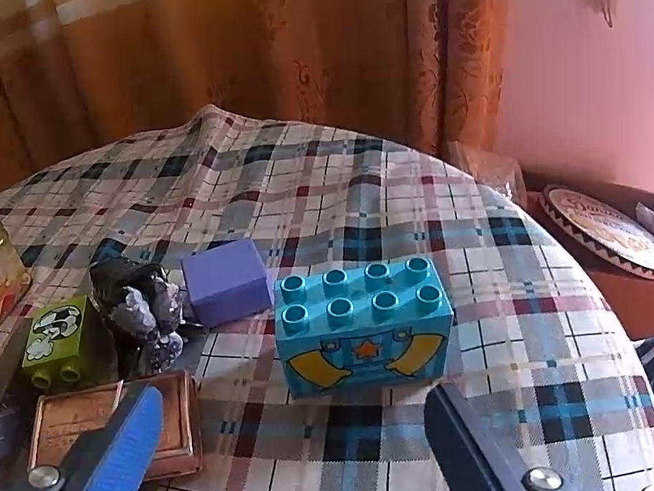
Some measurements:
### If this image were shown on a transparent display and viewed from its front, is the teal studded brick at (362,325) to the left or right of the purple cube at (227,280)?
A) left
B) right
B)

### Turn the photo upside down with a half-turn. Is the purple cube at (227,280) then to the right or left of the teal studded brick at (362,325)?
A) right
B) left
A)

